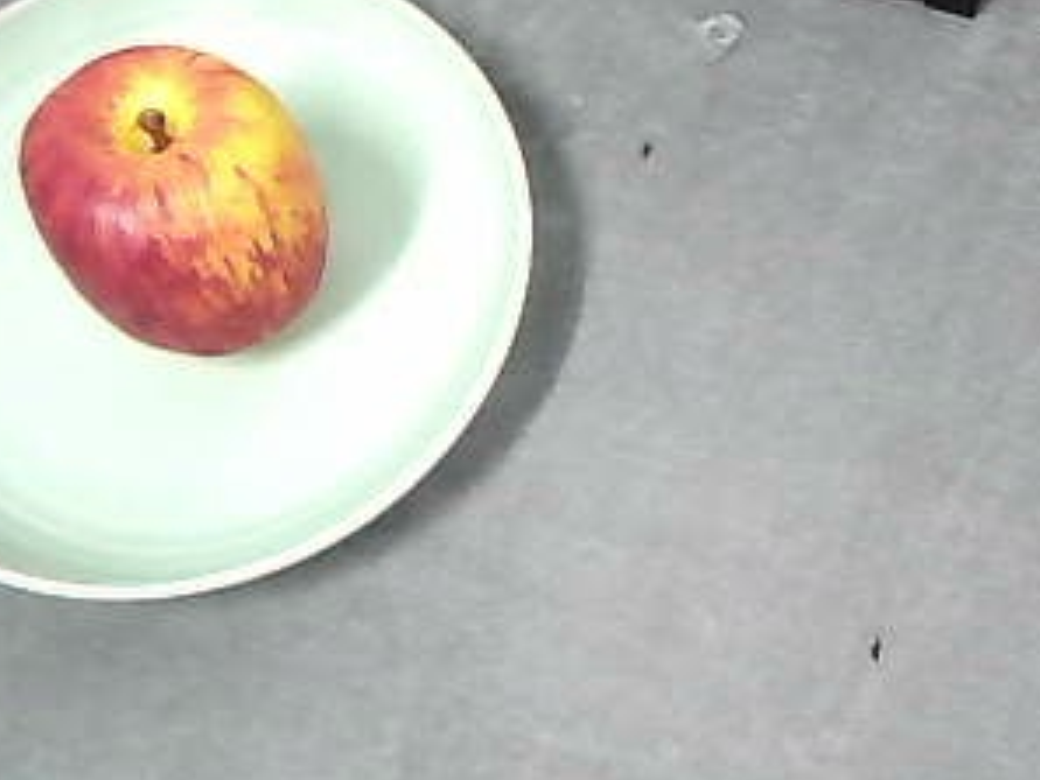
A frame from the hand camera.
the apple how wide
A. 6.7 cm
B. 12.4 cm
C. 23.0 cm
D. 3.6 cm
A.
